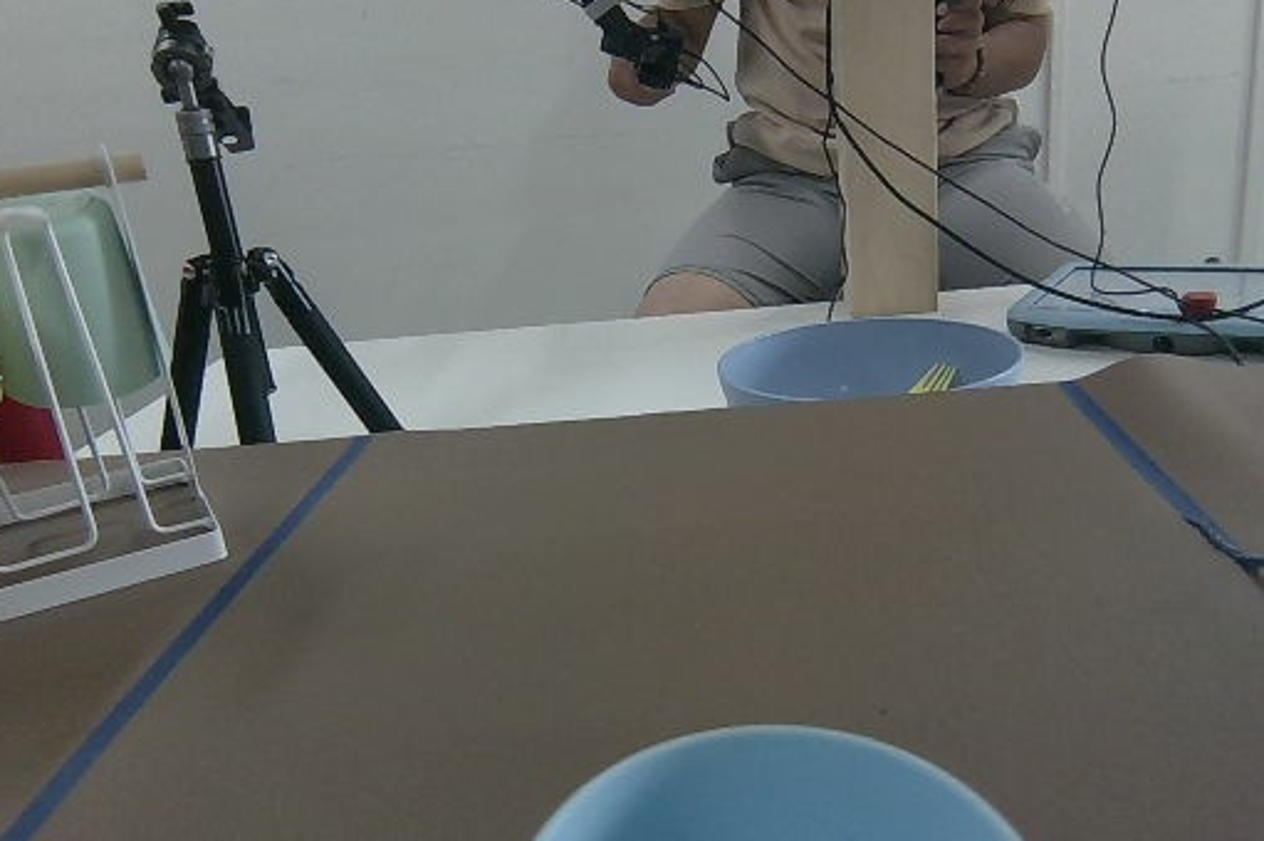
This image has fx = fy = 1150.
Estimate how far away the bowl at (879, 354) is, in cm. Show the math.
Actual span ≈ 19.8 cm
Edges: (718, 369), (1021, 345)
Apparent span = √((1021 - 718)² + (369 - 345)²) = 304 px
Depth = focal length × actual span / apparent span = 1150 × 19.8 / 304 = 74.9 cm
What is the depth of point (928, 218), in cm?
110.2
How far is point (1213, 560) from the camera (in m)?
0.434
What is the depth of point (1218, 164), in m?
2.459
